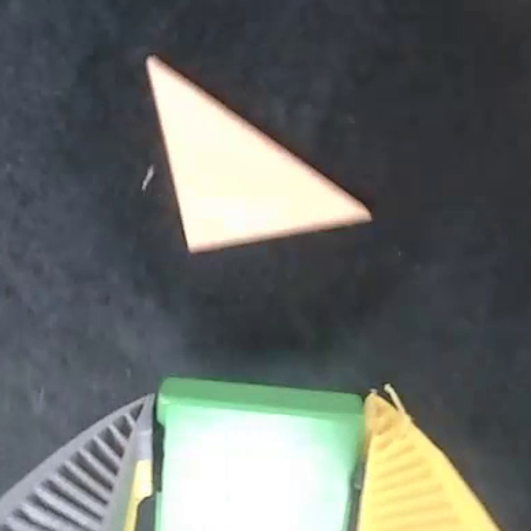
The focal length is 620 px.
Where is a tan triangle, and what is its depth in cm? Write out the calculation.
Position in the image: (238, 171)
Edges: (186, 241), (262, 134)
Span in pixels = sqrt((262 - 186)^2 + (241 - 134)^2) = 131 px
Actual span ≈ 2.8 cm
Distance = focal length * actual span / span in pixels = 620 * 2.8 / 131 = 13.3 cm
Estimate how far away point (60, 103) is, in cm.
12.0
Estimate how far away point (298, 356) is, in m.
0.161
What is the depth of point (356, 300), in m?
0.155
